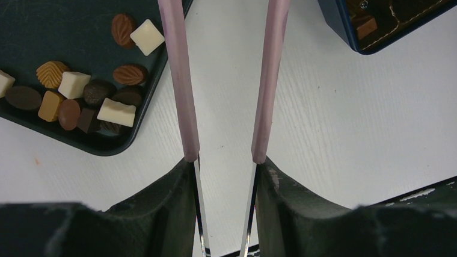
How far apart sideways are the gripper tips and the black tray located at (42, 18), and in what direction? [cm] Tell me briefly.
19.7 centimeters left, more or less.
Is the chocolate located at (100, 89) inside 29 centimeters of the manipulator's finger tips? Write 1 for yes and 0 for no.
1
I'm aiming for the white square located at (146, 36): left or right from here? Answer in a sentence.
I'd say left.
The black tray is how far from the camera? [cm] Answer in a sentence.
Its depth is about 27.6 centimeters.
